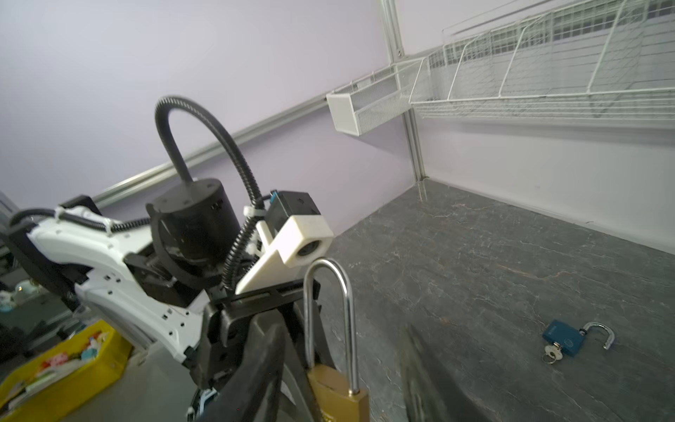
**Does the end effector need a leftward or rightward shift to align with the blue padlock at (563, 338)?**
right

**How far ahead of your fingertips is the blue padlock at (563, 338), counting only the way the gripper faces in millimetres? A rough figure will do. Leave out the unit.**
164

